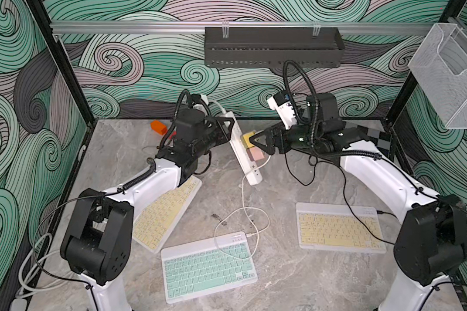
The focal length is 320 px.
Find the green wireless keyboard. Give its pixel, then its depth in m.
(217, 264), 0.878 m
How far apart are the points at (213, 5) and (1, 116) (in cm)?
64.6
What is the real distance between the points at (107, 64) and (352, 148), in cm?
86.8
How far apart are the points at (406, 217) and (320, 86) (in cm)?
76.6
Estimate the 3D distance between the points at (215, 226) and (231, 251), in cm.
8.7
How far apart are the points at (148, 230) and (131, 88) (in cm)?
52.6
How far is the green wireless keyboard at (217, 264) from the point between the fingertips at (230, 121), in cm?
40.0
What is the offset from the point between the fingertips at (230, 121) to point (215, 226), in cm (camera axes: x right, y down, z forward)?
-4.4, 30.9, 3.9
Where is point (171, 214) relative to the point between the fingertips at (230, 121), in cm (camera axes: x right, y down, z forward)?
-17.2, 27.1, 2.4
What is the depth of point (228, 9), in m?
0.944
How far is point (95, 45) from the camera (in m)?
1.041
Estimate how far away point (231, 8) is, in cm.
94.7
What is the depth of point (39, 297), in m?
0.821
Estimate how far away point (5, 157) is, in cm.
80.5
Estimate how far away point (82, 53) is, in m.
1.064
